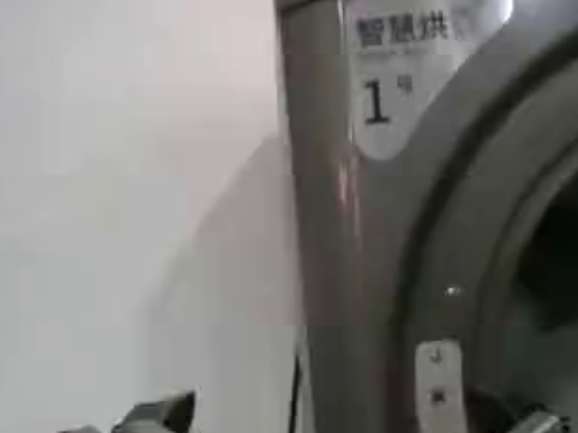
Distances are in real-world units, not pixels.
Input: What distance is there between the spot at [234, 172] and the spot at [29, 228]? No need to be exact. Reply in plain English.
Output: The spot at [29, 228] lies at a distance from the spot at [234, 172] of about 399 millimetres.
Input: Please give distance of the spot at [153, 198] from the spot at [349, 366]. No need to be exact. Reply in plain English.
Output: Measured point to point, the spot at [153, 198] and the spot at [349, 366] are 790 millimetres apart.
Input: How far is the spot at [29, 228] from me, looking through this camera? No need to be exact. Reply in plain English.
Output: The spot at [29, 228] sits 1172 millimetres from the camera.
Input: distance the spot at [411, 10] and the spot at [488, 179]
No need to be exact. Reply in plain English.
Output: The distance separating the spot at [411, 10] and the spot at [488, 179] is roughly 135 millimetres.
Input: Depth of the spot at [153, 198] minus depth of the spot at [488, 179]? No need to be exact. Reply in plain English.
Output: The difference in camera distance, the spot at [153, 198] minus the spot at [488, 179], is 721 millimetres.
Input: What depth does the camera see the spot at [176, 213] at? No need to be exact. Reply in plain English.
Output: The z-distance from the camera to the spot at [176, 213] is 1169 millimetres.
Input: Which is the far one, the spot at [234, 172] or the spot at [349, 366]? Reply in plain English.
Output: Of the spot at [234, 172] and the spot at [349, 366], the more distant from the viewpoint is the spot at [234, 172].
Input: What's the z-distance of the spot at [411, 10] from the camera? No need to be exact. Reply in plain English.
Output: The range from the camera to the spot at [411, 10] is 454 millimetres.
